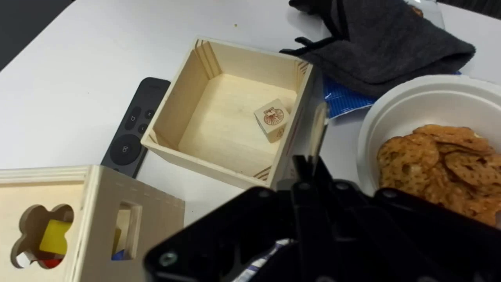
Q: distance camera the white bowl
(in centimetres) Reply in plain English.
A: About 26.0 centimeters.
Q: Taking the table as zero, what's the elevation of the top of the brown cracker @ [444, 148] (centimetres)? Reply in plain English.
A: Its top is 3.6 centimeters up.
